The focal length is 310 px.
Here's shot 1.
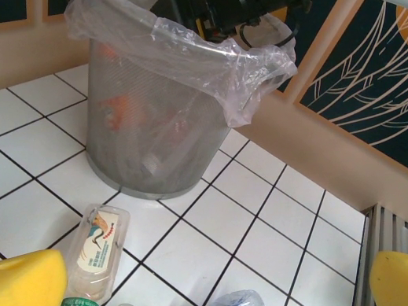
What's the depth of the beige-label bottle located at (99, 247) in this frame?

roughly 35.4 centimeters

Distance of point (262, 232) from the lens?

roughly 52.7 centimeters

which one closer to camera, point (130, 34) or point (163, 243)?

point (130, 34)

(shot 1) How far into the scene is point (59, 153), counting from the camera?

roughly 50.6 centimeters

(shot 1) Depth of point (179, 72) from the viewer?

roughly 32.1 centimeters

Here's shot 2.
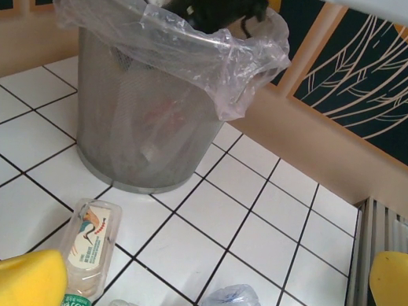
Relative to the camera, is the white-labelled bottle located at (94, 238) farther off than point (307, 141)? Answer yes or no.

no

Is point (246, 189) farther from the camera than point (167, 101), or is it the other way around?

point (246, 189)

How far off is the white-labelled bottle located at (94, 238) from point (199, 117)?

roughly 18.8 centimeters

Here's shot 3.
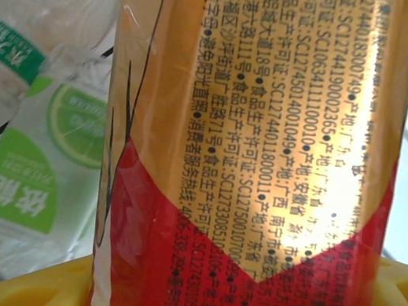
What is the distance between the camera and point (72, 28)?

roughly 18.2 centimeters

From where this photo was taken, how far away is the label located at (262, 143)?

roughly 5.4 centimeters

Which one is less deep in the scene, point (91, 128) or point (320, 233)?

point (320, 233)

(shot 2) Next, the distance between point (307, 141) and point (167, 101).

roughly 45.0 centimeters

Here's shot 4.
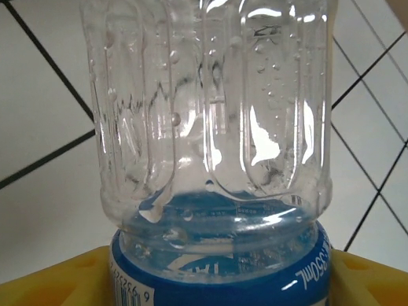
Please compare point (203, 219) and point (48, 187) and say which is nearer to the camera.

point (203, 219)

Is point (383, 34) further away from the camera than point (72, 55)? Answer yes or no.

yes

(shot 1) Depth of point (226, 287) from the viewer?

roughly 43.5 centimeters

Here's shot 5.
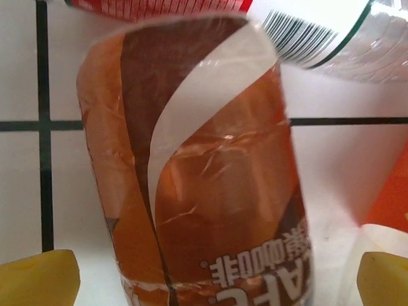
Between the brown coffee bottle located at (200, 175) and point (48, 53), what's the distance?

roughly 8.8 centimeters

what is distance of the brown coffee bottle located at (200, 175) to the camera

roughly 6.9 centimeters

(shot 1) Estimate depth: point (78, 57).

roughly 70.5 centimeters

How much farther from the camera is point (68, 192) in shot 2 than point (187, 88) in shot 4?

36.1 centimeters

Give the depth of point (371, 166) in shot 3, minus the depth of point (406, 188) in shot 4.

-29.3 centimeters

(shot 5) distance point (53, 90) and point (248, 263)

roughly 9.6 centimeters

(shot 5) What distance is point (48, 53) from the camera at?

roughly 11.9 centimeters

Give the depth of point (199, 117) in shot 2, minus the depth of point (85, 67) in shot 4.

18.6 centimeters

